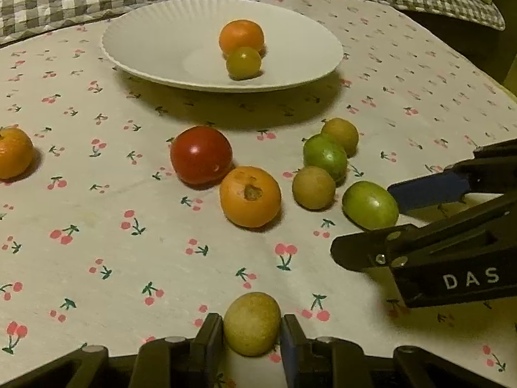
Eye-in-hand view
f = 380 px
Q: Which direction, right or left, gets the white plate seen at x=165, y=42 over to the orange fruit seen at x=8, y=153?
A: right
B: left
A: B: left
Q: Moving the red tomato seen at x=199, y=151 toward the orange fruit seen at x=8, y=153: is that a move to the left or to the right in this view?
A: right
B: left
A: B: left
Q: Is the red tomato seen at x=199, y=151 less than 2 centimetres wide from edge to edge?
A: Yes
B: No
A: B: No
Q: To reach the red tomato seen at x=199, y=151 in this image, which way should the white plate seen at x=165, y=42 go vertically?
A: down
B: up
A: A: down
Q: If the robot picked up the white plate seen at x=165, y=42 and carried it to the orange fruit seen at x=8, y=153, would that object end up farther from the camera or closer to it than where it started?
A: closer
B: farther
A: A: closer
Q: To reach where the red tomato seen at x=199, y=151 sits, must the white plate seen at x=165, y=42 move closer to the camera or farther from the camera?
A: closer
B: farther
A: A: closer
